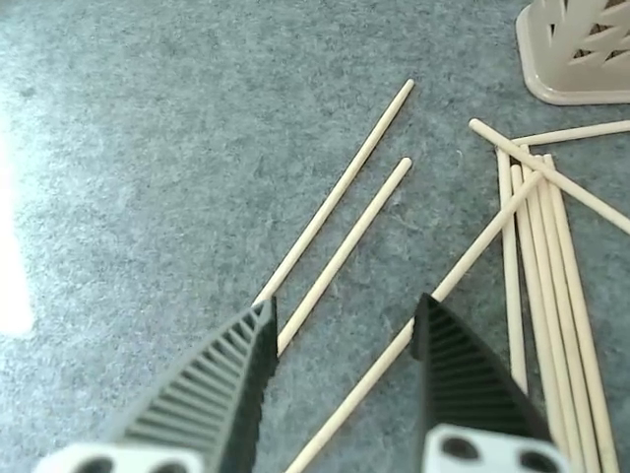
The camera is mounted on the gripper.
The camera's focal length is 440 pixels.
| which nearer the point at (103,128) or the point at (16,452) | The point at (16,452) |
| shallower of the point at (334,343) and the point at (124,66) | The point at (334,343) |
| distance the point at (627,233) to the point at (103,128) | 29.0 centimetres |
| 3D distance between the point at (315,353) and the point at (191,309) | 6.6 centimetres |
| depth to the point at (315,353) | 21.1 centimetres |
